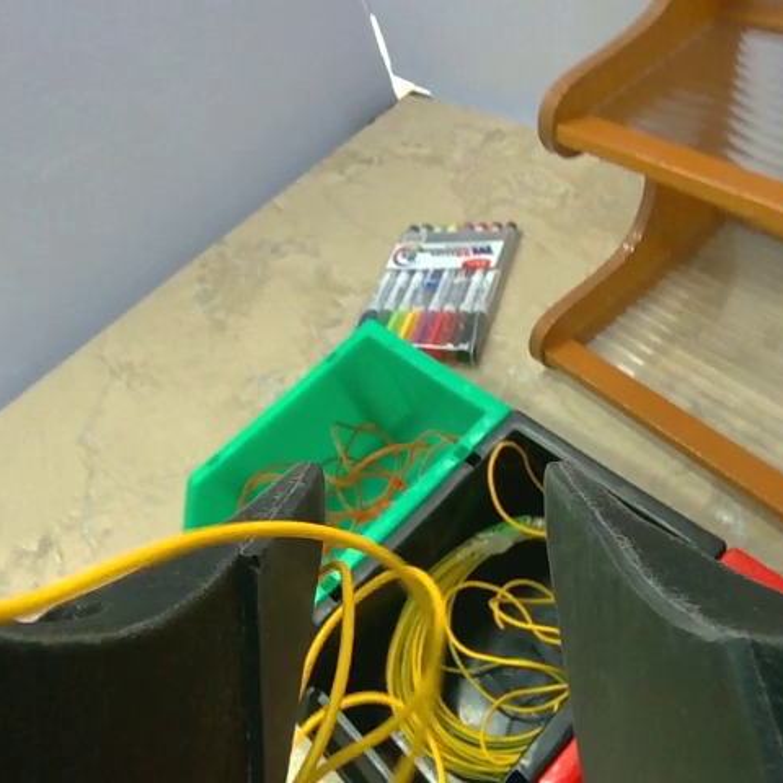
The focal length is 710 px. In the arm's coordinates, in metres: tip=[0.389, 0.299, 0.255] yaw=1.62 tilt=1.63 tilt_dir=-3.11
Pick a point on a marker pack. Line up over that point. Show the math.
Marker pack: pixel (434, 302)
Where the gripper would land: (588, 775)
Error right in the image ~ -0.065 m
Error up in the image ~ 0.321 m
Image right, in the arm's axes = (cos(yaw), sin(yaw)) = (cos(1.62), sin(1.62)) = (-0.049, 0.999)
Image up, in the arm's axes = (-sin(yaw), cos(yaw)) = (-0.999, -0.049)
Move = error right * image right + error up * image up = -0.065 * (-0.049, 0.999) + 0.321 * (-0.999, -0.049) = (-0.317, -0.081) m
New position = tip + move = (0.389, 0.299) + (-0.317, -0.081) = (0.072, 0.218) m
Length of the move = sqrt((-0.317)**2 + (-0.081)**2) = 0.327 m
Lined up already (within 0.02 m)? 0.327 >= 0.02, so no
